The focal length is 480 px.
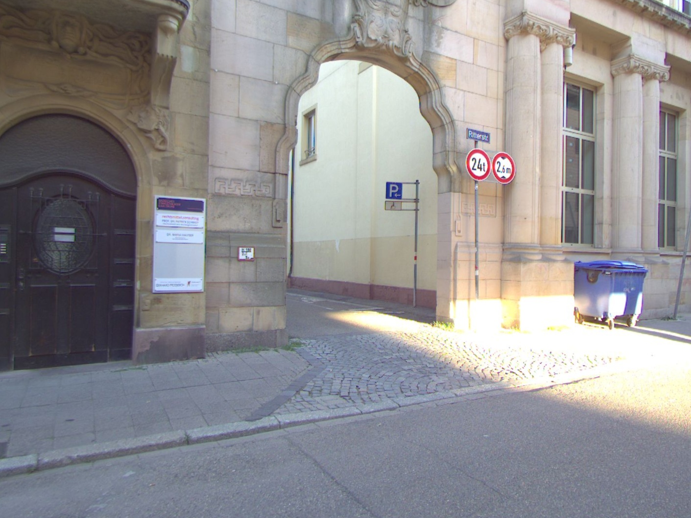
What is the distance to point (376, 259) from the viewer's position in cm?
1364

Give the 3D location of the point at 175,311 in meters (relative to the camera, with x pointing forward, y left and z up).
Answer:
(6.37, 2.22, -0.66)

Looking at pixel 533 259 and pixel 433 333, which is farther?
pixel 533 259

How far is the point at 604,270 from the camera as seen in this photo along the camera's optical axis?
9.71 m

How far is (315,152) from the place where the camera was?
17.3 meters

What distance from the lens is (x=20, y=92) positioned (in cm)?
550

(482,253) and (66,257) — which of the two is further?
(482,253)

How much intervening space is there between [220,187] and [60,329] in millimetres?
2684

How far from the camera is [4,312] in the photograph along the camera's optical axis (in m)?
5.73

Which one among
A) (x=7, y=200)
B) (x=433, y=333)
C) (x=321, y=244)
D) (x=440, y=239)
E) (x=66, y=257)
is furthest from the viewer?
(x=321, y=244)

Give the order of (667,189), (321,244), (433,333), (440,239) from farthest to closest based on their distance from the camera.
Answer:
1. (321,244)
2. (667,189)
3. (440,239)
4. (433,333)

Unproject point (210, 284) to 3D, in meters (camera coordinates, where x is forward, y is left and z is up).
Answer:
(6.89, 1.90, -0.34)

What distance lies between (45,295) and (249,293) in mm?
2522

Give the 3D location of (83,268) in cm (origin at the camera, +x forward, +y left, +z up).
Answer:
(613, 328, -11)

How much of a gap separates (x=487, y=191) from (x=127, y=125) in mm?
6490

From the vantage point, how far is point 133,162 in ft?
20.1

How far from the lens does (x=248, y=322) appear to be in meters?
7.11

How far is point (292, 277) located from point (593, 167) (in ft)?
37.1

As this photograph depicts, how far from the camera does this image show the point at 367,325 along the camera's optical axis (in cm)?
884

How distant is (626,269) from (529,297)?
7.76 feet

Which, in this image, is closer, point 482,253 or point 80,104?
point 80,104

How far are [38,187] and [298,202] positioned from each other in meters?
12.8

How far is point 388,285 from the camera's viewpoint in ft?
42.9
